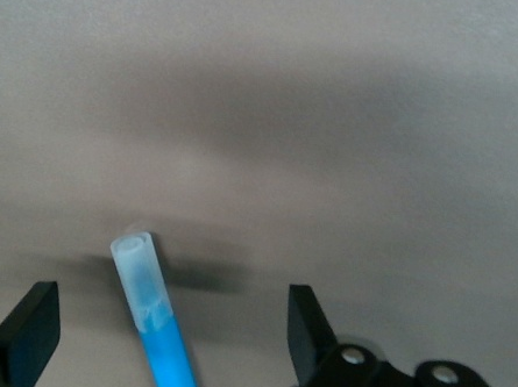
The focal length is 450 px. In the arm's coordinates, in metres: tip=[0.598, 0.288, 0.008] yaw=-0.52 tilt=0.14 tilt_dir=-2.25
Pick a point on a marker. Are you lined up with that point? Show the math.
Marker: pixel (153, 319)
Going straight down, the gripper lands at: (179, 284)
Error right in the picture ≈ -0.010 m
Error up in the picture ≈ -0.008 m
Picture right, in the arm's axes = (cos(yaw), sin(yaw)) = (cos(-0.52), sin(-0.52)) = (0.868, -0.497)
Picture up, in the arm's axes = (-sin(yaw), cos(yaw)) = (0.497, 0.868)
Move = error right · picture right + error up · picture up = -0.010 · (0.868, -0.497) + (-0.008) · (0.497, 0.868) = (-0.013, -0.002) m
Target = tip + move = (0.598, 0.288) + (-0.013, -0.002) = (0.585, 0.286) m
Distance to move = √((-0.013)² + (-0.002)²) = 0.013 m
Lined up (within 0.02 m)? 0.013 < 0.02, so yes
